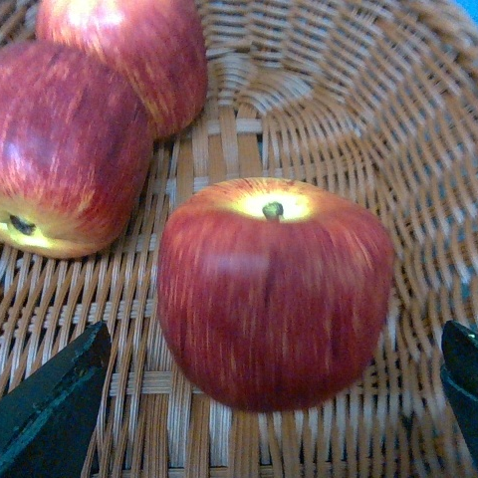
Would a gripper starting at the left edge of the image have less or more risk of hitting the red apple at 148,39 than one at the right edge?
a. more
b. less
a. more
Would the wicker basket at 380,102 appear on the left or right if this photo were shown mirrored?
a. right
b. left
b. left
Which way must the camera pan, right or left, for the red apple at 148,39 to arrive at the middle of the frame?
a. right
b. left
b. left
